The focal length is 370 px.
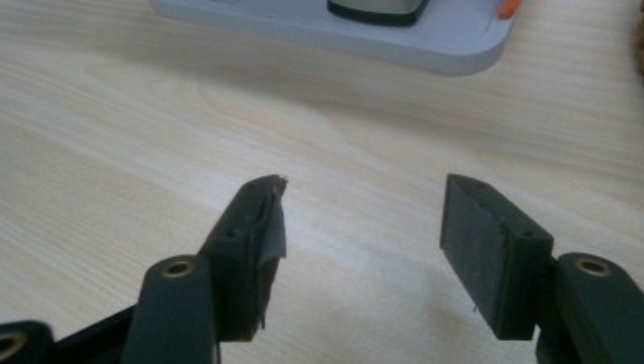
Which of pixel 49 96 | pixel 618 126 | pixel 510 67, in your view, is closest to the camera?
pixel 618 126

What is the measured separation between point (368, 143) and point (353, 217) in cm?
3.7

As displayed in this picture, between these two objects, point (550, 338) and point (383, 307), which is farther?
point (383, 307)

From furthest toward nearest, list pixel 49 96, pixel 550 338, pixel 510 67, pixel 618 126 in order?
pixel 49 96, pixel 510 67, pixel 618 126, pixel 550 338

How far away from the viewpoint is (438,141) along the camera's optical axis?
15.8cm

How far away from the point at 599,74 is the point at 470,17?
0.064 m

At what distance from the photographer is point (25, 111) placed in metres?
0.223

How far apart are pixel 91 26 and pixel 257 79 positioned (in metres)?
0.155

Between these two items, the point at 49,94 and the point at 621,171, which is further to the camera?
the point at 49,94

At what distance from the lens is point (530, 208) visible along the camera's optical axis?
135 millimetres

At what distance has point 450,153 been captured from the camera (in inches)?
6.05

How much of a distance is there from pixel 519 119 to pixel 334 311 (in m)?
0.112

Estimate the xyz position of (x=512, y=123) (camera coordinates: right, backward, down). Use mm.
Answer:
(82, -155, -25)

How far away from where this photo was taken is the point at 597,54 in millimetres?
165

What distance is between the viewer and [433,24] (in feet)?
0.589

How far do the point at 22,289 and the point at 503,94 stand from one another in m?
0.229

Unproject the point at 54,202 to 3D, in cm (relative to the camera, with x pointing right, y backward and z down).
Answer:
(-13.2, -18.1, 1.0)

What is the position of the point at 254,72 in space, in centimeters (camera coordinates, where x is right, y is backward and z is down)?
(-3.8, -20.3, -6.1)

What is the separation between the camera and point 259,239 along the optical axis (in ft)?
0.247

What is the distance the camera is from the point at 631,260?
0.392 feet

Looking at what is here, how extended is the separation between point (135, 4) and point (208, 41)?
8.9 centimetres

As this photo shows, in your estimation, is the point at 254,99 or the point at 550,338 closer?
the point at 550,338

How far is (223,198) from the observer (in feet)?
0.536
